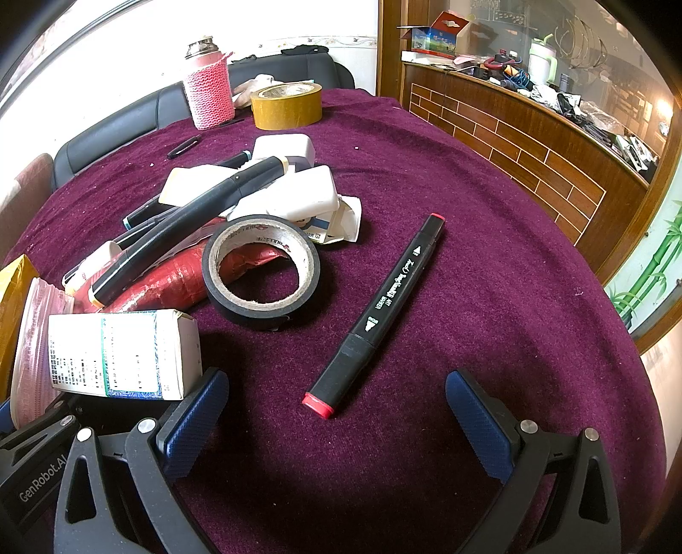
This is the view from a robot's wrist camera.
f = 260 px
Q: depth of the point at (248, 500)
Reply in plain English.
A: The point at (248, 500) appears at a camera distance of 7.9 centimetres.
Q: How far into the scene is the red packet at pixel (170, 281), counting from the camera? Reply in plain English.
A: The red packet at pixel (170, 281) sits 12.0 centimetres from the camera.
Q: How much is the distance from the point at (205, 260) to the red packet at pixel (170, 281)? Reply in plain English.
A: Measured point to point, the point at (205, 260) and the red packet at pixel (170, 281) are 3.0 centimetres apart.
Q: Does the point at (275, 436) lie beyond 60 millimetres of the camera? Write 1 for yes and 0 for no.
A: 1
